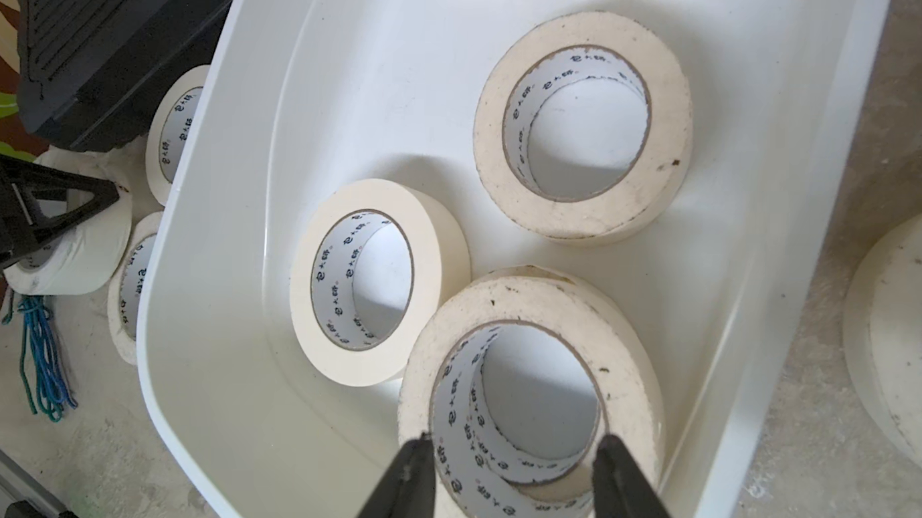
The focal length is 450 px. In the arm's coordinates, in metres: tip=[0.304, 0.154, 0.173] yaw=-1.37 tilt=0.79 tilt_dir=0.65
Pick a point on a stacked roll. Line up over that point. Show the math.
Stacked roll: at (629, 362)
Where the gripper would land: (600, 399)
Error right in the image ≈ 0.011 m
Error up in the image ≈ 0.013 m
Image right, in the arm's axes = (cos(yaw), sin(yaw)) = (cos(-1.37), sin(-1.37)) = (0.199, -0.980)
Image up, in the arm's axes = (-sin(yaw), cos(yaw)) = (0.980, 0.199)
Move = error right * image right + error up * image up = 0.011 * (0.199, -0.980) + 0.013 * (0.980, 0.199) = (0.015, -0.008) m
Goal = tip + move = (0.304, 0.154) + (0.015, -0.008) = (0.319, 0.146) m
Length of the move = sqrt(0.015^2 + (-0.008)^2) = 0.017 m
Lined up already (within 0.02 m)? 0.017 < 0.02, so yes
